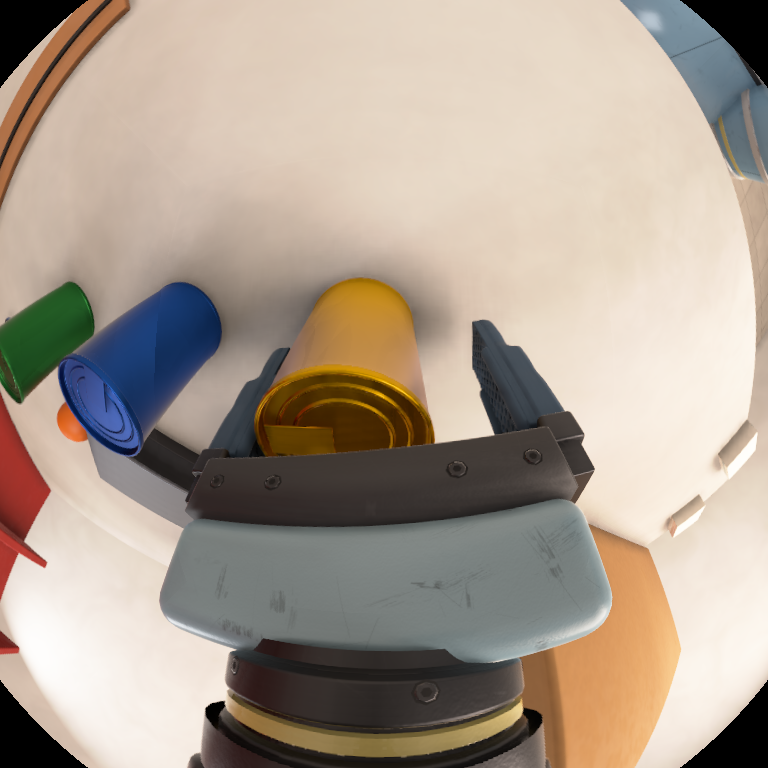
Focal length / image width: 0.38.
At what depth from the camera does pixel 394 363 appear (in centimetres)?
9.1

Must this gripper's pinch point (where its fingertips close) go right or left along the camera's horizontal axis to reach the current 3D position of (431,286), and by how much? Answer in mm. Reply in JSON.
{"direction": "right", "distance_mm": 28}

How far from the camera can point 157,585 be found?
47.60 inches

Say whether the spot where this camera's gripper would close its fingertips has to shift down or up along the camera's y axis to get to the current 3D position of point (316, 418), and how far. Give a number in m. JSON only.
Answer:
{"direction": "down", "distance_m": 0.026}

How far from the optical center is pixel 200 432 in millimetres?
230

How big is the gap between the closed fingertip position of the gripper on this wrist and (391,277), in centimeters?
4.4

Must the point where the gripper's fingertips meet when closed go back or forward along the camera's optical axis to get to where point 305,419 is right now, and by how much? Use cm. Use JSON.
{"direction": "back", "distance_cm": 6.0}

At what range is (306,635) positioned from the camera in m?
0.035

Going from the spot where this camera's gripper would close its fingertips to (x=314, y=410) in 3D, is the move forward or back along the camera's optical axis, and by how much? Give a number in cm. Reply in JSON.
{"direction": "back", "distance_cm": 6.2}

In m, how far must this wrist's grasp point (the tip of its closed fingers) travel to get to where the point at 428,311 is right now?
0.041

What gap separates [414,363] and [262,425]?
0.059m

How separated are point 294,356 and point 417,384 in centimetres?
4.2

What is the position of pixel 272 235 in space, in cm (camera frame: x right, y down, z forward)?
(-6.1, -8.2, 13.8)

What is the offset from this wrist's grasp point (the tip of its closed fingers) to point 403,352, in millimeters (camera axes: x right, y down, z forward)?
(8, 4, -50)

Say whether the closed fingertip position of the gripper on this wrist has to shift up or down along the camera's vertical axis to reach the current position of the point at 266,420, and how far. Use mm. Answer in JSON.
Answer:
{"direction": "down", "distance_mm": 27}

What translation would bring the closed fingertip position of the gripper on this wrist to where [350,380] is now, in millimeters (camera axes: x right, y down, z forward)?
(-9, 14, -69)

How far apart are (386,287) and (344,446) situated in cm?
9.2

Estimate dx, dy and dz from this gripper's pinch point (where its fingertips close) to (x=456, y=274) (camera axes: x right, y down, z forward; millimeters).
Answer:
(41, -46, -1)

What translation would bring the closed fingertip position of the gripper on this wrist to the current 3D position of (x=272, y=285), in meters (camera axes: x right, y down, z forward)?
(-0.064, -0.043, 0.003)

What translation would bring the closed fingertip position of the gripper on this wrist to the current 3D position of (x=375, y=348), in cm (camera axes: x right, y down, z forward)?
(-0.2, 0.4, -6.0)
